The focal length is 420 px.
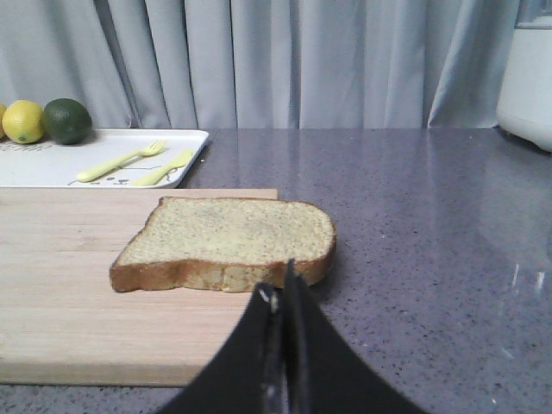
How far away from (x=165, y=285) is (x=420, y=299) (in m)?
0.167

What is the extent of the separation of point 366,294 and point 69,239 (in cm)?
22.9

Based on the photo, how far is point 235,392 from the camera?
0.217 feet

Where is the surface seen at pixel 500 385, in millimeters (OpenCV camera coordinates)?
(115, 95, 216)

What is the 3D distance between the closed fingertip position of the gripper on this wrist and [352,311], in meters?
0.169

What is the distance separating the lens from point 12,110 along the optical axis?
2.085ft

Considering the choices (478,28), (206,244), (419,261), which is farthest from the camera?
(478,28)

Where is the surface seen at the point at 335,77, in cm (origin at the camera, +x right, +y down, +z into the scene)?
(10.4, -20.1, 71.6)

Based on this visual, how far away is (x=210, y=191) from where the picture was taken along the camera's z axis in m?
0.426

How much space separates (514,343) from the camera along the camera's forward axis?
24.5 centimetres

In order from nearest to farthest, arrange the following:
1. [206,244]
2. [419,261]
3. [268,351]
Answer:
[268,351] < [206,244] < [419,261]

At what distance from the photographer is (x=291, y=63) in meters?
0.711

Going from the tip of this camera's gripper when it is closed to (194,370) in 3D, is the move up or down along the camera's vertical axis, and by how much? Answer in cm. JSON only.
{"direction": "down", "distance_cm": 5.4}

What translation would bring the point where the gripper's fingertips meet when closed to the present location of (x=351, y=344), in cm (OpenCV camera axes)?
(4.2, 5.3, 12.8)

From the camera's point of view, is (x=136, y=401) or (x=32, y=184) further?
(x=32, y=184)

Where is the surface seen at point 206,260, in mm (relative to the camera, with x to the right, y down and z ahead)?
(-42, 40, 267)

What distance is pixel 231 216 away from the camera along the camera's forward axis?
1.081ft

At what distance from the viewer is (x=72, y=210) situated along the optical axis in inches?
15.08

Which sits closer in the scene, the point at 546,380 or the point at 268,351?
the point at 268,351

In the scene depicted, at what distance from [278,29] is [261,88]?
0.325 ft

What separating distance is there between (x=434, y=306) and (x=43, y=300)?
9.63 inches

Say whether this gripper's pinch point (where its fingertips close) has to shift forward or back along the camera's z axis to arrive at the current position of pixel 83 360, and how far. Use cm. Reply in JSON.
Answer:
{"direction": "forward", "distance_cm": 9.8}

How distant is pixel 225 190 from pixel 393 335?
23.1 cm

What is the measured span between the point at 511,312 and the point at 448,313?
0.040 meters

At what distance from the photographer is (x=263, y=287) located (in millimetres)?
108

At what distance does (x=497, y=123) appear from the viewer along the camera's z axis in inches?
28.84

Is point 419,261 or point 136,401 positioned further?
point 419,261
